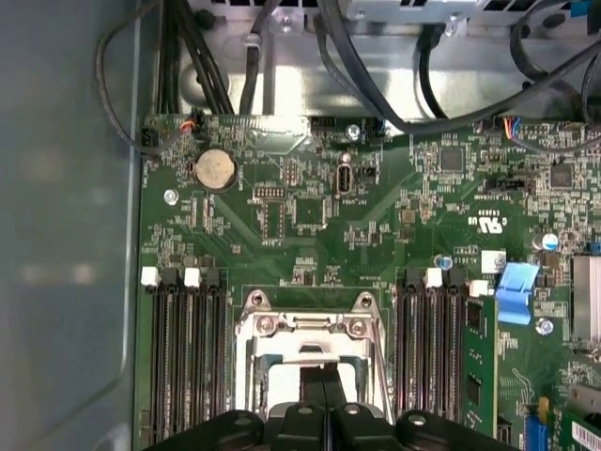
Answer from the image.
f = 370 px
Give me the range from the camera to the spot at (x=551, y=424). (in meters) 0.175
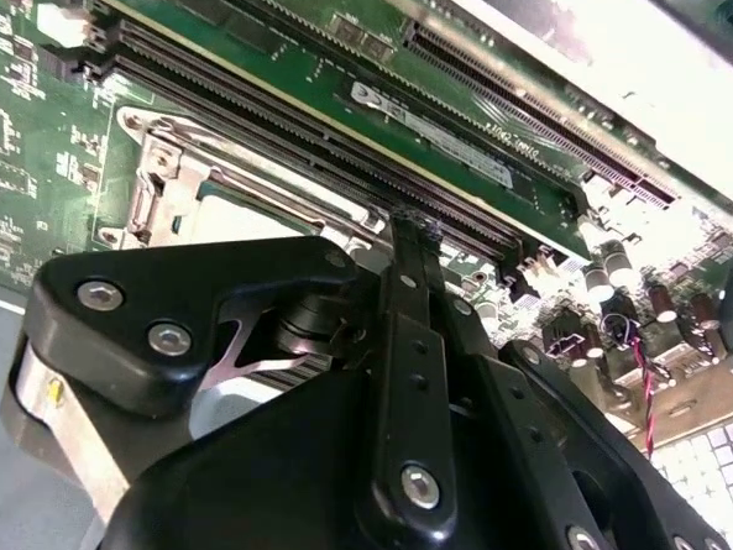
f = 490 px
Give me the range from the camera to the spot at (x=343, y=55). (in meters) 0.124
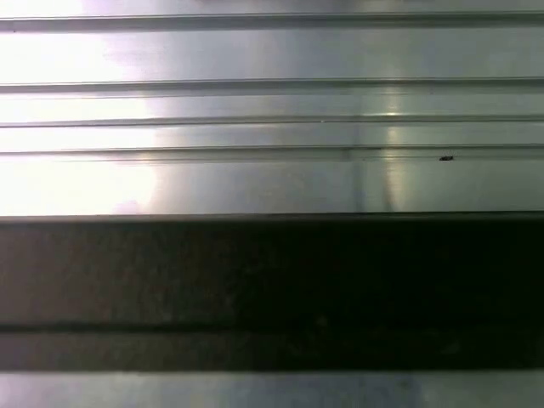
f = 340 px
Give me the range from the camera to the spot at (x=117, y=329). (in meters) 0.200
